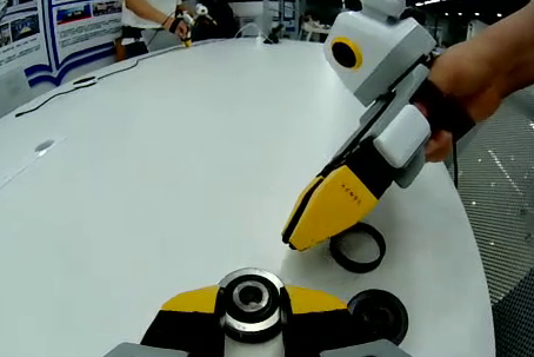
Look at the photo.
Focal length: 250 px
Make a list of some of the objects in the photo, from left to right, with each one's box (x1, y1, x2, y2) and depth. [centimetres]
- white storage bin: [229, 1, 279, 18], 225.3 cm
- black ring: [329, 223, 387, 273], 16.1 cm

